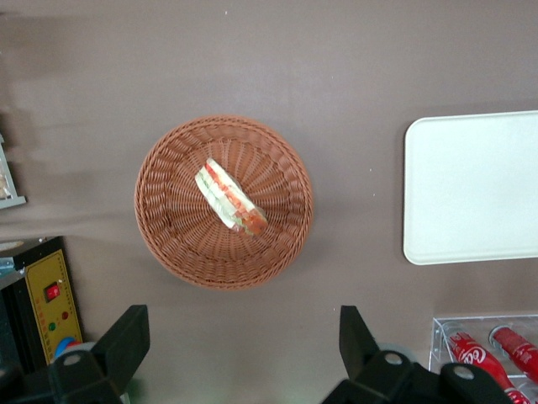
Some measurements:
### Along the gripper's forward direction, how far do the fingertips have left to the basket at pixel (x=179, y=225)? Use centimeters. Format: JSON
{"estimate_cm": 42.0}

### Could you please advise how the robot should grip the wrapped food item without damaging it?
Gently, with a light squeeze

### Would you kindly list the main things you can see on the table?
Wicker basket, wrapped sandwich, white tray, red bottles, black and yellow device

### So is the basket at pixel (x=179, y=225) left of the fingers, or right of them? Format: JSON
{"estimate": "left"}

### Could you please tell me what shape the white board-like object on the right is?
It looks rectangular with rounded corners.

